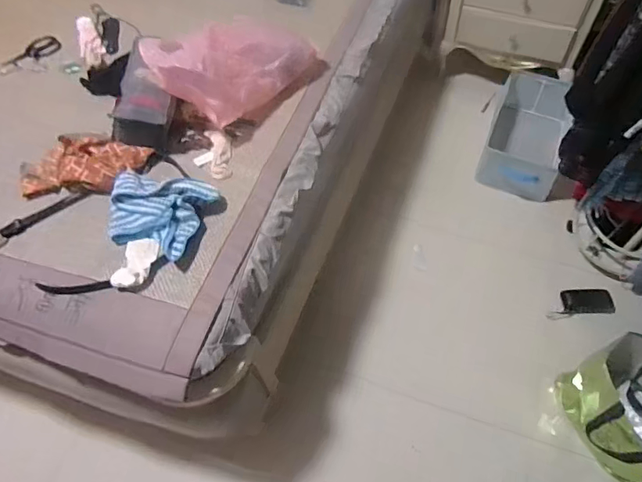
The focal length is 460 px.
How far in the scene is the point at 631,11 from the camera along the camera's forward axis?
109.7 cm

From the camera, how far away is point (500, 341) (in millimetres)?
1432

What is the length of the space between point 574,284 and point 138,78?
1.372 m

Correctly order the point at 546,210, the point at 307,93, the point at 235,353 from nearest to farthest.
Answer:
1. the point at 235,353
2. the point at 307,93
3. the point at 546,210

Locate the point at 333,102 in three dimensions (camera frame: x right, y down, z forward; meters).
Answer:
(0.035, -0.359, 1.185)

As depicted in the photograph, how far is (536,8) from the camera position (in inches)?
60.90

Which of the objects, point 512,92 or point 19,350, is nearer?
point 19,350

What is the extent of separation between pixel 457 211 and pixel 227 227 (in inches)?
39.48

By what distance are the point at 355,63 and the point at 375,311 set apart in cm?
78.0

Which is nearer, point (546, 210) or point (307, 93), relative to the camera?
point (307, 93)

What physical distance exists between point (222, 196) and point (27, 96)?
0.662 m

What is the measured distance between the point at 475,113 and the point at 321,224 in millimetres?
975

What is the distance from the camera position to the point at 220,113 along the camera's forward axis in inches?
41.15

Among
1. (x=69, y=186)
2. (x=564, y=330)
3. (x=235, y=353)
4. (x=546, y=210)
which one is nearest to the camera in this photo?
(x=235, y=353)

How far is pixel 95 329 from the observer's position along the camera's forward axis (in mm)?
938

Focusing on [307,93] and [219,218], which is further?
[307,93]

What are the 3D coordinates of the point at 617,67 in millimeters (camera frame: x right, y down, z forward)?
(744, -434, 1083)

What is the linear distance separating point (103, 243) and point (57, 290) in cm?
15.8

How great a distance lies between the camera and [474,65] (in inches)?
72.71

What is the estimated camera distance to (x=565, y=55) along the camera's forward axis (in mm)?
1630

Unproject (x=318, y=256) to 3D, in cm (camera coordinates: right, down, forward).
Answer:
(-0.3, 4.3, 131.7)

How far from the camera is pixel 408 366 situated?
4.806 feet

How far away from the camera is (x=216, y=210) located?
1002mm
